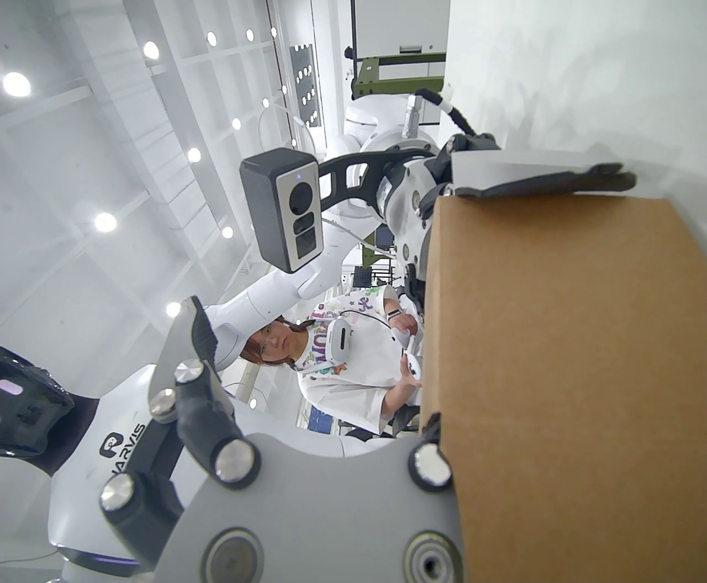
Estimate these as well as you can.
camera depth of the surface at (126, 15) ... 11 feet
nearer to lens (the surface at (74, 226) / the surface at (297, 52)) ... The surface at (74, 226)
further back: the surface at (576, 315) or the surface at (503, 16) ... The surface at (503, 16)
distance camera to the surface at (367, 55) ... 4 feet
